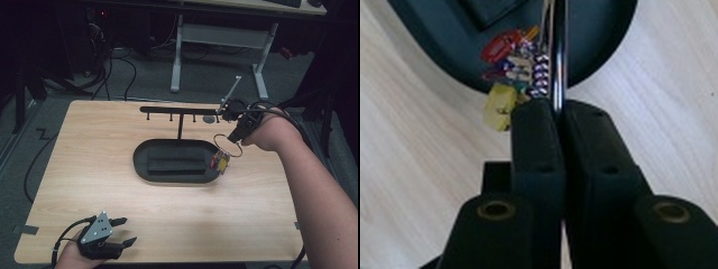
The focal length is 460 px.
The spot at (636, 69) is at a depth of 33.4 cm.
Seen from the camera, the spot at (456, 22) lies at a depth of 30.1 cm.
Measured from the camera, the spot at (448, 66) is 30.1 cm away.
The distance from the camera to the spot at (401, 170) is 30.9 cm.
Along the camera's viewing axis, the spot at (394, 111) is 30.3 cm out.
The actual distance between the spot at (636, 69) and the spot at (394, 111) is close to 17.2 cm.
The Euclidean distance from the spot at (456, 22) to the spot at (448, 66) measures 3.0 cm.
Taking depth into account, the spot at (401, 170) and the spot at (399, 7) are 10.8 cm apart.
